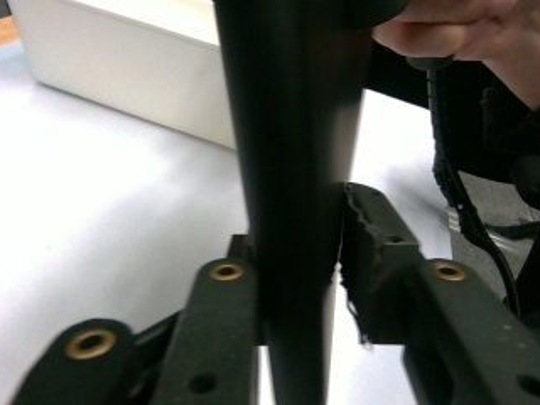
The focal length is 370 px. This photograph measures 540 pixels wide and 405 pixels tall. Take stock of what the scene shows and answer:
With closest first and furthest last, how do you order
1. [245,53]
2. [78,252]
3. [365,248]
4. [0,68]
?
[245,53]
[365,248]
[78,252]
[0,68]

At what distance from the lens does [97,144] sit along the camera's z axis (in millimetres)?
313

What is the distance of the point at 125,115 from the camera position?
35.0 cm

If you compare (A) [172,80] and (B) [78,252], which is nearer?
(B) [78,252]

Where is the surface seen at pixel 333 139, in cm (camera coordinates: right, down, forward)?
(1.4, -1.4, 8.2)

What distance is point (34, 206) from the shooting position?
0.253 metres

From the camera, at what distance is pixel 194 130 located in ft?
1.094

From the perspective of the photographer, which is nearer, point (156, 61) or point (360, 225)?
point (360, 225)

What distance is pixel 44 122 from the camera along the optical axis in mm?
322

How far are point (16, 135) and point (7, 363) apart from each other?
0.198 m

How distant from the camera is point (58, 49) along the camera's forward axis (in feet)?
1.057

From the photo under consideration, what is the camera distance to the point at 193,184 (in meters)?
0.297

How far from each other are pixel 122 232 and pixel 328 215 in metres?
0.204

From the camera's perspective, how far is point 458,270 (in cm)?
7.2

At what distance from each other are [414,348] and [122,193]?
0.250 metres

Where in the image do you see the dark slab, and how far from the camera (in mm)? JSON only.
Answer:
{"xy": [296, 167], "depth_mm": 67}

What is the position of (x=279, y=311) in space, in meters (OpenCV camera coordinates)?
(0.002, 0.024, 0.081)

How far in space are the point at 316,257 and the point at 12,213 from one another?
247mm
